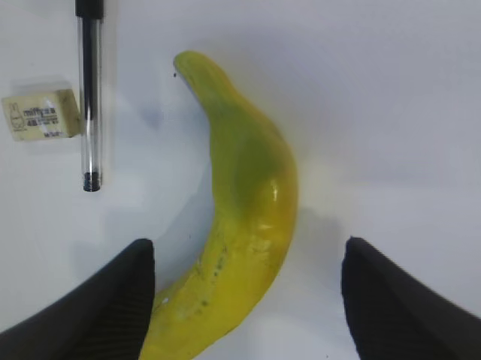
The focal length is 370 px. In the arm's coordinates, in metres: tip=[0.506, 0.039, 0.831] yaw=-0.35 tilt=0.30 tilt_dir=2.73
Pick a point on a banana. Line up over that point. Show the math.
Banana: at (251, 187)
Going straight down, the gripper lands at: (264, 235)
Error right in the picture ≈ -0.006 m
Error up in the picture ≈ 0.017 m
Picture right, in the arm's axes = (cos(yaw), sin(yaw)) = (cos(-0.35), sin(-0.35)) = (0.939, -0.343)
Picture up, in the arm's axes = (-sin(yaw), cos(yaw)) = (0.343, 0.939)
Move = error right × picture right + error up × picture up = -0.006 × (0.939, -0.343) + 0.017 × (0.343, 0.939) = (0.000, 0.018) m
New position = tip + move = (0.506, 0.039) + (0.000, 0.018) = (0.506, 0.057) m
Length of the move = √(0.000² + 0.018²) = 0.018 m
Lined up before moving (within 0.02 m)? 0.018 < 0.02, so yes
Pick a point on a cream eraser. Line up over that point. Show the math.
Cream eraser: at (42, 115)
Going straight down, the gripper lands at: (264, 235)
Error right in the picture ≈ -0.112 m
Error up in the picture ≈ 0.035 m
Picture right, in the arm's axes = (cos(yaw), sin(yaw)) = (cos(-0.35), sin(-0.35)) = (0.939, -0.343)
Picture up, in the arm's axes = (-sin(yaw), cos(yaw)) = (0.343, 0.939)
Move = error right × picture right + error up × picture up = -0.112 × (0.939, -0.343) + 0.035 × (0.343, 0.939) = (-0.093, 0.071) m
New position = tip + move = (0.506, 0.039) + (-0.093, 0.071) = (0.413, 0.110) m
Length of the move = √((-0.093)² + 0.071²) = 0.117 m
Lined up before moving (within 0.02 m)? 0.117 ≥ 0.02, so no
